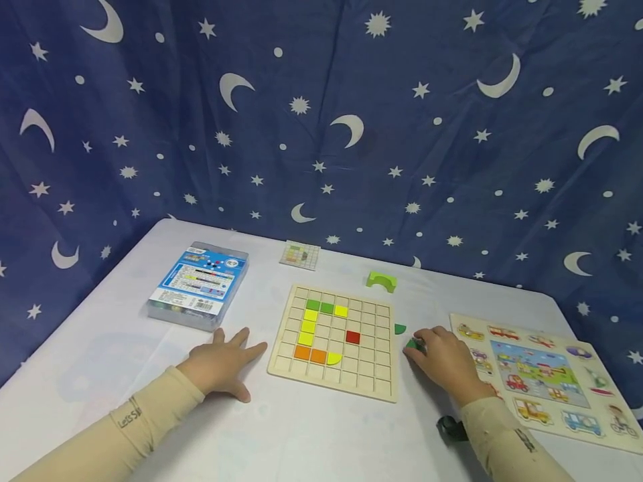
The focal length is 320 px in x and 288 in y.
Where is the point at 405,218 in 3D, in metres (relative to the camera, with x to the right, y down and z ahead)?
(0.189, -0.056, 0.743)

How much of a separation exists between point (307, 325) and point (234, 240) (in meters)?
0.30

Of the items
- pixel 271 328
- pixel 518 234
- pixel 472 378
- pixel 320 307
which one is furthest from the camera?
pixel 518 234

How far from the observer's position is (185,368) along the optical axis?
390 millimetres

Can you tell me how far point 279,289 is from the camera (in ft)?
2.22

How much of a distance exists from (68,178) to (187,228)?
0.31m

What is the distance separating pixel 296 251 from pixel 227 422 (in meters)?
0.43

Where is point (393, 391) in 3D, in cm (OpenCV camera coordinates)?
(12.1, 28.4, 55.4)

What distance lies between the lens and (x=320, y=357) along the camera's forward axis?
57.0 cm

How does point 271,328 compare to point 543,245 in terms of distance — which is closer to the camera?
point 271,328

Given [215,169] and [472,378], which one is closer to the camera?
[472,378]

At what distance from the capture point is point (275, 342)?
1.892 feet

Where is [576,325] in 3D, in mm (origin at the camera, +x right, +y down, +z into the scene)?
(575, 213, 769)

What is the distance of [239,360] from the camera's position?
0.46 metres

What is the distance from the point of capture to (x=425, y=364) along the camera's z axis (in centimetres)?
55.2

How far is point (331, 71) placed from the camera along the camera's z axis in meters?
0.51

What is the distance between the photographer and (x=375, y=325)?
2.137 ft

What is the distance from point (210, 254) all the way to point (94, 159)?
0.956 feet

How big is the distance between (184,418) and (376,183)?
21.51 inches

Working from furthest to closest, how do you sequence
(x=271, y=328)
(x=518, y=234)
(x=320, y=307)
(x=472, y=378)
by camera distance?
(x=518, y=234)
(x=320, y=307)
(x=271, y=328)
(x=472, y=378)

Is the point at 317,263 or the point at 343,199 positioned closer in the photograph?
the point at 343,199

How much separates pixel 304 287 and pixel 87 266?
0.43 metres

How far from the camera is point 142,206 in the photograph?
0.73 meters
